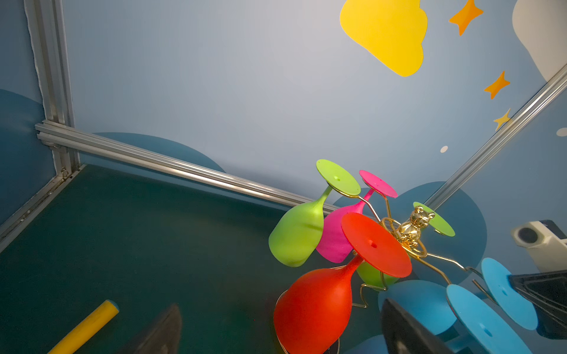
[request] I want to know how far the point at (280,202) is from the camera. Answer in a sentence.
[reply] Along the camera's viewing axis, the point at (280,202) is 66.4 cm out.
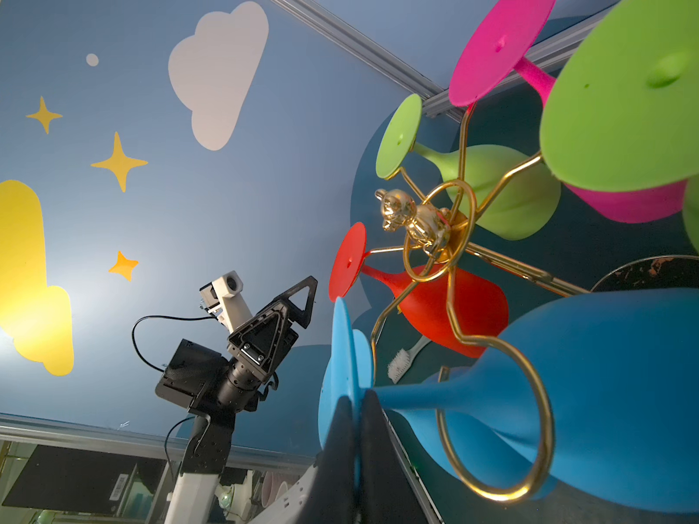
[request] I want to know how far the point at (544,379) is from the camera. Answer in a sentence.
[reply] Along the camera's viewing axis, the point at (544,379) is 10.7 cm out.
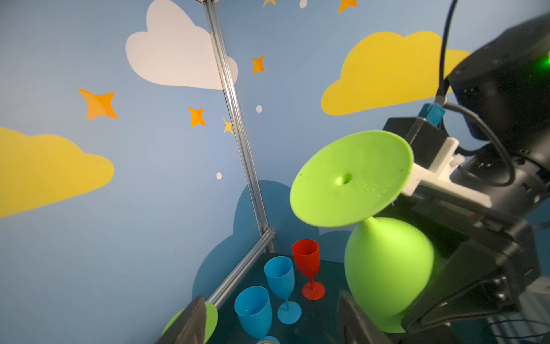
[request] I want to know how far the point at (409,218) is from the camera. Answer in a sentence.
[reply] Along the camera's viewing axis, the point at (409,218) is 18.8 cm out.
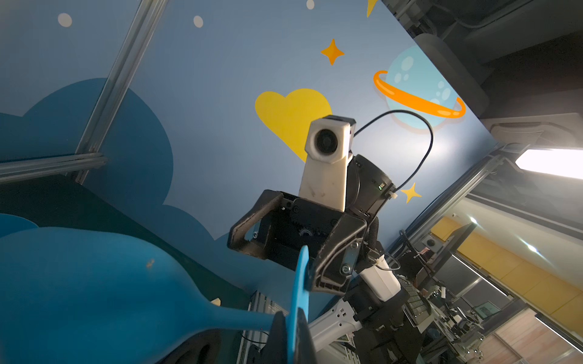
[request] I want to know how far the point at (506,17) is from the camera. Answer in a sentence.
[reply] Along the camera's viewing axis, the point at (506,17) is 176.3 cm out.
